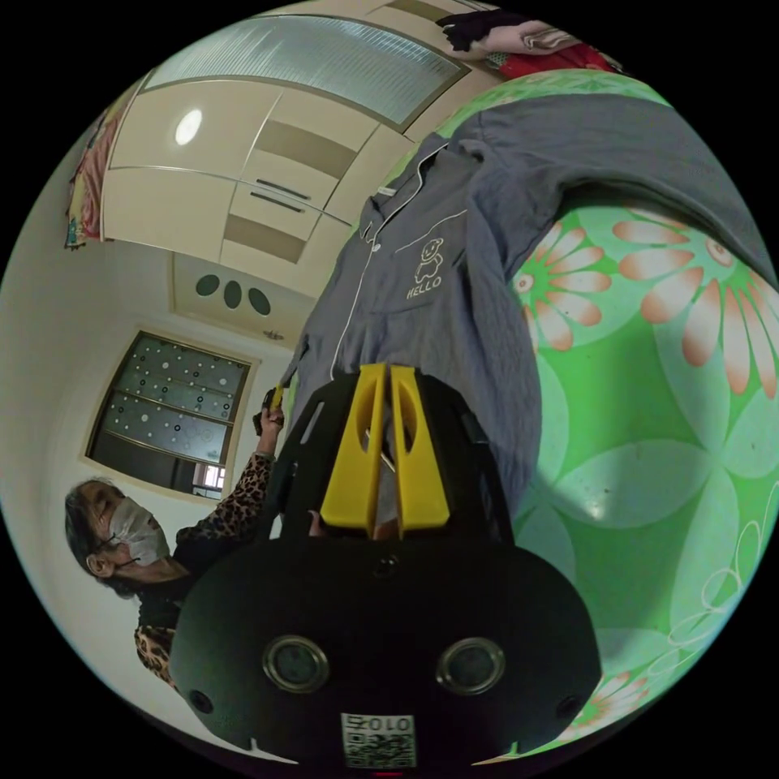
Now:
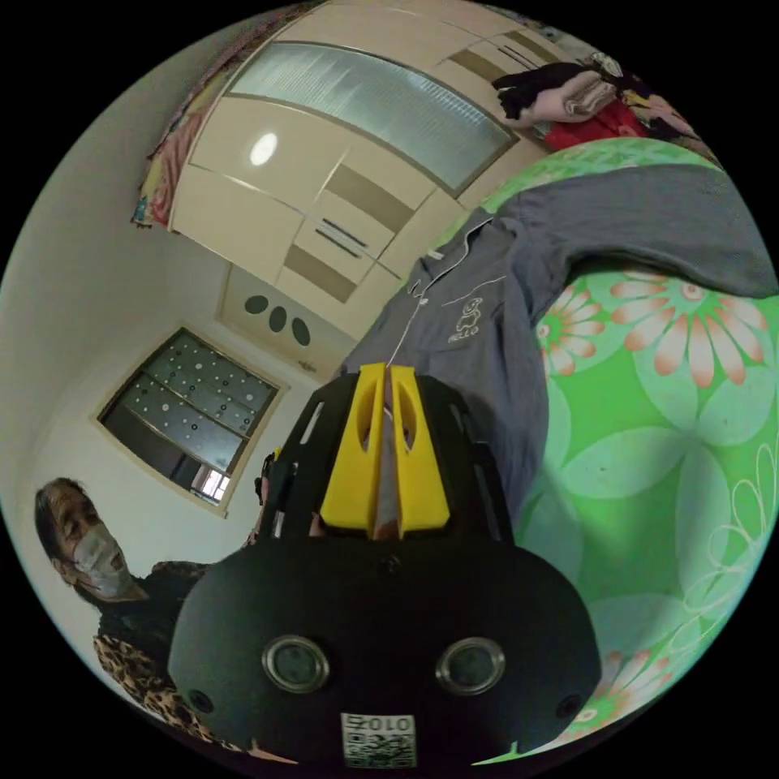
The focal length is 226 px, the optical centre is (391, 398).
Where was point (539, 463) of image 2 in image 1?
[532, 468]
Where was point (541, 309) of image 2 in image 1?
[521, 253]
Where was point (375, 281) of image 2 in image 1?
[324, 234]
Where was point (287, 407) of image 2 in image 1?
[263, 382]
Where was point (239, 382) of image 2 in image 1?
[210, 369]
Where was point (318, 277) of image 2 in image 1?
[263, 242]
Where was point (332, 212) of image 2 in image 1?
[266, 171]
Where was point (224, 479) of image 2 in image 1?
[220, 469]
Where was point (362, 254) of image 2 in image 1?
[306, 207]
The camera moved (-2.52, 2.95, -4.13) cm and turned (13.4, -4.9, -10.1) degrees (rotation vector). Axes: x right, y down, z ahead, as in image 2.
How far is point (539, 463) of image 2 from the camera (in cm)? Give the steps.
Match in image 1: (532, 468)
Lens distortion: too large to triangulate
Depth ≈ 12.3 cm
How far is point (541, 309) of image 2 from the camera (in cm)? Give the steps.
Match in image 1: (521, 253)
Lens distortion: too large to triangulate
Depth ≈ 17.3 cm
